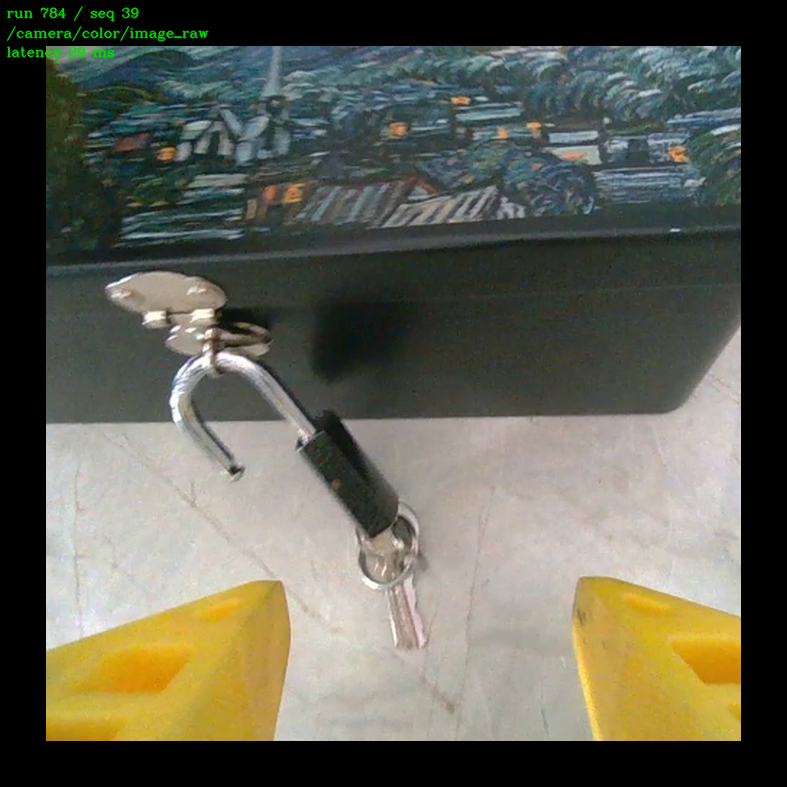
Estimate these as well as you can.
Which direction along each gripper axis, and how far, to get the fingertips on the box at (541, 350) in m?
0.027 right; 0.023 up; 0.057 forward
